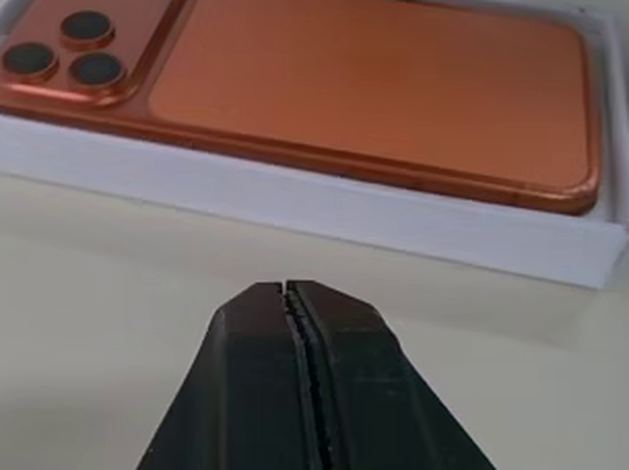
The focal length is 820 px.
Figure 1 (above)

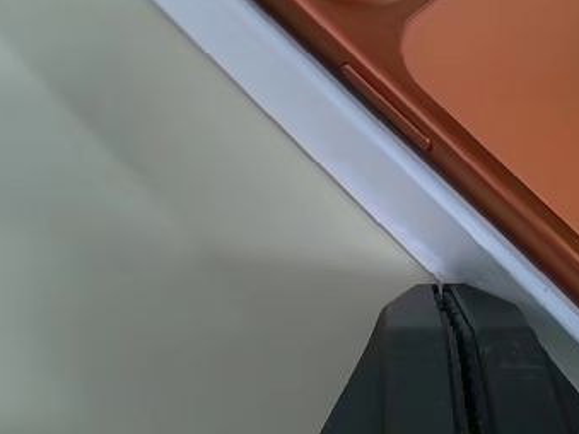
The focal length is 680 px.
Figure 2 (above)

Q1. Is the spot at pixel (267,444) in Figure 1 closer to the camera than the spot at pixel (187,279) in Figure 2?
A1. yep

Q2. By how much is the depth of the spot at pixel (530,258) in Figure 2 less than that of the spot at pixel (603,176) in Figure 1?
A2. 11.1 centimeters

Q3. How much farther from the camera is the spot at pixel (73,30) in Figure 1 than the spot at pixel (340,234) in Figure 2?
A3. 9.9 centimeters

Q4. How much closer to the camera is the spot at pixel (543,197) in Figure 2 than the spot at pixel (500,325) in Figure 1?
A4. 11.2 centimeters

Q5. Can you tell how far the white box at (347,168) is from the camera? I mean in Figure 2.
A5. 10.3 centimeters

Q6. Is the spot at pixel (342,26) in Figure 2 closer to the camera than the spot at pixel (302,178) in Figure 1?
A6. yep

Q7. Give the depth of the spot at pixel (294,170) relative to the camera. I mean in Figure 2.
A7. 11.2 centimeters

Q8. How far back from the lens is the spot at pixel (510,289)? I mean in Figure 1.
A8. 20.4 centimeters

